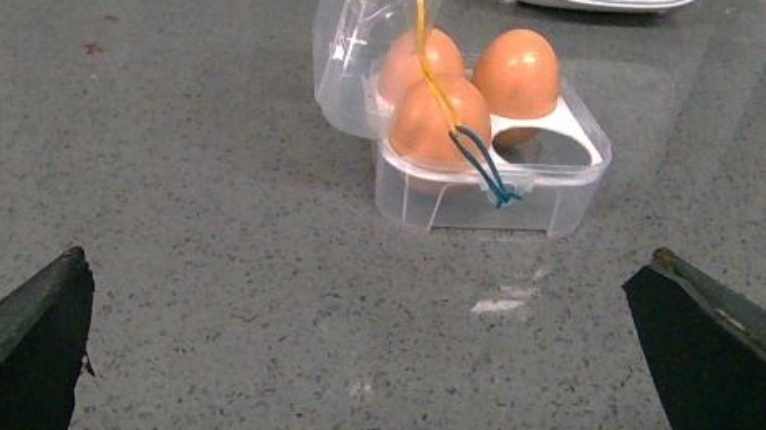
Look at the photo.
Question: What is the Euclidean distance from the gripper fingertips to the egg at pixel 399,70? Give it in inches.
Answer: Around 7.6 inches to the egg at pixel 399,70.

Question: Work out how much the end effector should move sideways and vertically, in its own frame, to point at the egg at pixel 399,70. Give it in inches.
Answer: Shift 1.3 inches right and 1.9 inches down.

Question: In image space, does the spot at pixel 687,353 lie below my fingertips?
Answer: Yes.

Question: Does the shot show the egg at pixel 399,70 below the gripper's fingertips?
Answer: No.

